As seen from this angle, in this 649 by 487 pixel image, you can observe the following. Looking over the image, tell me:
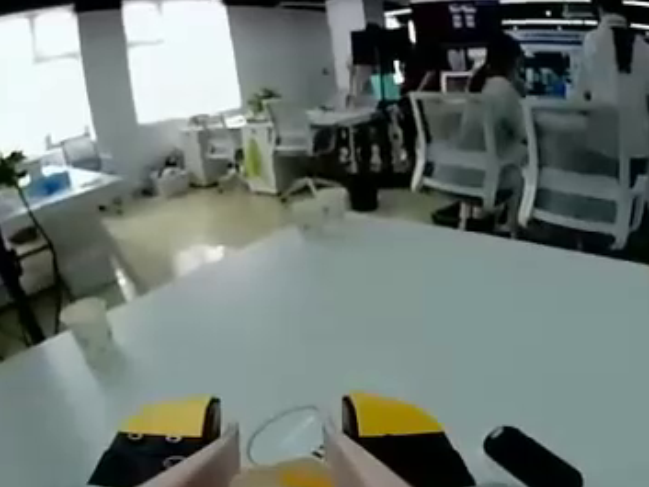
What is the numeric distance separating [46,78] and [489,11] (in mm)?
4444

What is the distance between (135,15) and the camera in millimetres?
3897

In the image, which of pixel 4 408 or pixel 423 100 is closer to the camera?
pixel 4 408

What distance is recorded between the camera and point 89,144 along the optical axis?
12.491 ft

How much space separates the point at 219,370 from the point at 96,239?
2.134 meters

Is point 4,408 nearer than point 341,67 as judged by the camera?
Yes

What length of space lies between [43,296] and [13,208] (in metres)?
0.956

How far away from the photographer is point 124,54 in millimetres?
3950

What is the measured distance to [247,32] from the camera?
16.486 feet

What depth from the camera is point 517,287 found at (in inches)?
23.38

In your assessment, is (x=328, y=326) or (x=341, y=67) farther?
(x=341, y=67)

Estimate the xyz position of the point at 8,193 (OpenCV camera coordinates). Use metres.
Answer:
(-2.117, -0.302, 1.976)

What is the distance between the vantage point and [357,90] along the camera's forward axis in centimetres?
400.0

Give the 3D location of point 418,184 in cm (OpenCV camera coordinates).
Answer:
(48.9, -29.8, 196.6)

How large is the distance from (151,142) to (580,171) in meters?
4.628

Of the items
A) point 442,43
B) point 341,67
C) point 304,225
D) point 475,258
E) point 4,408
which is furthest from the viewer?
point 341,67

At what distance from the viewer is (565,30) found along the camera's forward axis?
4446mm

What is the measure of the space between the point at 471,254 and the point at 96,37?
486.3 cm

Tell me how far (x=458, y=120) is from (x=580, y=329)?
1.474 metres

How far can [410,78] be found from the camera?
137.39 inches

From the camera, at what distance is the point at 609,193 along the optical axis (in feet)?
3.978

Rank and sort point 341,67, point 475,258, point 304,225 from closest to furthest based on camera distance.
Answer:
point 475,258
point 304,225
point 341,67

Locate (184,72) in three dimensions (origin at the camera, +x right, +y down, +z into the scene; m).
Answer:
(-1.836, -2.284, 4.603)
